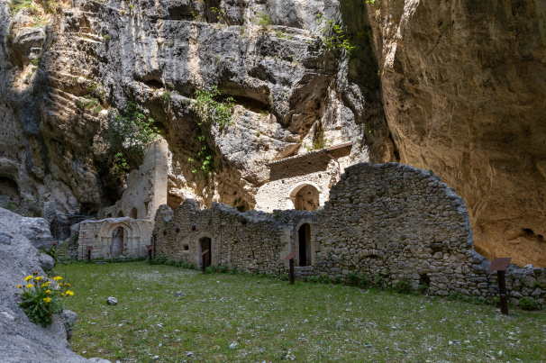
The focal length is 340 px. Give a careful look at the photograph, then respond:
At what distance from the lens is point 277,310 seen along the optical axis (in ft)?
21.8

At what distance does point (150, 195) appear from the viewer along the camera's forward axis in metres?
24.0

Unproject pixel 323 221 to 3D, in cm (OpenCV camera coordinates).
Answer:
(144, 112, 973)

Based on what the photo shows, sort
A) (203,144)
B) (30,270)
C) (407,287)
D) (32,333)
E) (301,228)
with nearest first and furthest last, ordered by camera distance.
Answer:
(32,333) < (30,270) < (407,287) < (301,228) < (203,144)

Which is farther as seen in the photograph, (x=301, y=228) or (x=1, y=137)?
(x=1, y=137)

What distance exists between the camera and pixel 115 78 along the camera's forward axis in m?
25.8

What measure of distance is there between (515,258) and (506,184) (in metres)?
3.02

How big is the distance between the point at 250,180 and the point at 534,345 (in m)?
18.9

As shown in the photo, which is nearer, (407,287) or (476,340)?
(476,340)

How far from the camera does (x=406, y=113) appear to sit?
1298cm

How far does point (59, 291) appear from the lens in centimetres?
405

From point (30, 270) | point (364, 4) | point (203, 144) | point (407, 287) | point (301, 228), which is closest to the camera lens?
point (30, 270)

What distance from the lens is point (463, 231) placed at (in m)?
7.00

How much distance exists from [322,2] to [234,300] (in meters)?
20.9

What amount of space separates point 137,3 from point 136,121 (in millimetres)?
8449

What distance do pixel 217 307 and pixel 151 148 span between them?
20.0 m

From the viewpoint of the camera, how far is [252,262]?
1198cm

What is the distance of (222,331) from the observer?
5.31 m

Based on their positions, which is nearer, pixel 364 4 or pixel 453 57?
pixel 453 57

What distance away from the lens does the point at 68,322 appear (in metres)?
4.09

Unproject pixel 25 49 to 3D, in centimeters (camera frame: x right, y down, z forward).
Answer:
(-2112, -1131, 2945)

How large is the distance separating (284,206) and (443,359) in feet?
58.7

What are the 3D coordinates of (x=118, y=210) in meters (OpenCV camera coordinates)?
(-12.02, 2.24, 26.83)
